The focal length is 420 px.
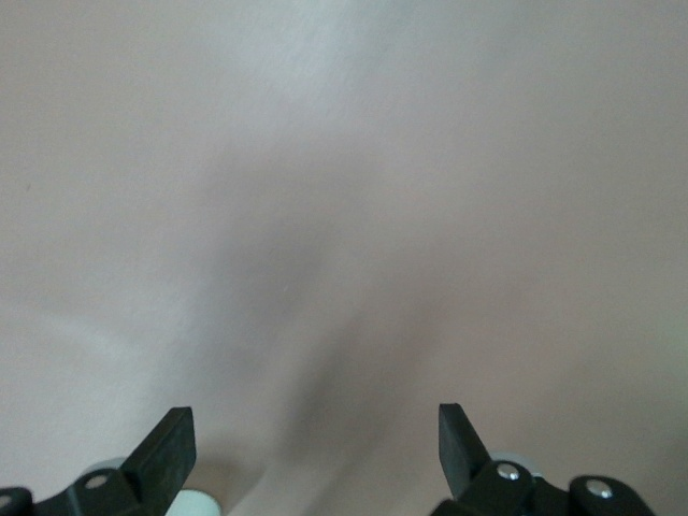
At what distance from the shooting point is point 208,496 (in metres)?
0.47

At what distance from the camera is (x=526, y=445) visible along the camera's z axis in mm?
506

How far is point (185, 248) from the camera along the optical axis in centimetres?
38.0

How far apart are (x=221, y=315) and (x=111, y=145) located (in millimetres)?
178

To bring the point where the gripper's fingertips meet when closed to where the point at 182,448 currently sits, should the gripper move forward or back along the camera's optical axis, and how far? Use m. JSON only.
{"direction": "back", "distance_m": 0.025}

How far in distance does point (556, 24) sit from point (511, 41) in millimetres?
41

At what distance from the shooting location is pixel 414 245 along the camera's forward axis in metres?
0.41

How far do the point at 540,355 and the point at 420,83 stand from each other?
1.052 feet

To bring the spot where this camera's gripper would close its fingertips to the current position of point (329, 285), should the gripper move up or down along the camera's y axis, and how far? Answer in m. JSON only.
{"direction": "up", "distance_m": 0.035}

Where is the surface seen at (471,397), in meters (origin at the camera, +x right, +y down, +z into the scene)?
(0.142, 0.157, 0.474)

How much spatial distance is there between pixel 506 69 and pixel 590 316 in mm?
280

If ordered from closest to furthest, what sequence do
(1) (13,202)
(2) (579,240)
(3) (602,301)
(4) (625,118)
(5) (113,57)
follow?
(5) (113,57) < (1) (13,202) < (4) (625,118) < (2) (579,240) < (3) (602,301)

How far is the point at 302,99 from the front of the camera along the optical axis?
1.146 ft

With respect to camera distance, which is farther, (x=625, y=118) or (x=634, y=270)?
(x=634, y=270)

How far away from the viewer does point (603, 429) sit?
0.51m

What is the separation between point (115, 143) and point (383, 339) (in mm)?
307

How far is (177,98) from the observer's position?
33.7cm

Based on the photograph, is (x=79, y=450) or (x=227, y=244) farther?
(x=79, y=450)

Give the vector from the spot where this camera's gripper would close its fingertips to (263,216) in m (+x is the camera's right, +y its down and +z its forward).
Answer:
(-0.064, -0.099, 0.214)

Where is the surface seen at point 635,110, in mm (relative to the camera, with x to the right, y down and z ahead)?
(270, -140, 384)

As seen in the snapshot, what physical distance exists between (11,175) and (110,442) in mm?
282

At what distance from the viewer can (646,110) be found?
38.6 cm

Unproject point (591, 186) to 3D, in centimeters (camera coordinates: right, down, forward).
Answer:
(24.0, -7.2, 40.5)

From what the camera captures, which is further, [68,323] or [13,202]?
[68,323]

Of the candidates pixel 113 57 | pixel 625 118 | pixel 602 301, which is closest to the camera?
pixel 113 57

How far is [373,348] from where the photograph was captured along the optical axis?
439 mm

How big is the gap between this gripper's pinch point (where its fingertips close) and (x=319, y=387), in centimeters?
29.4
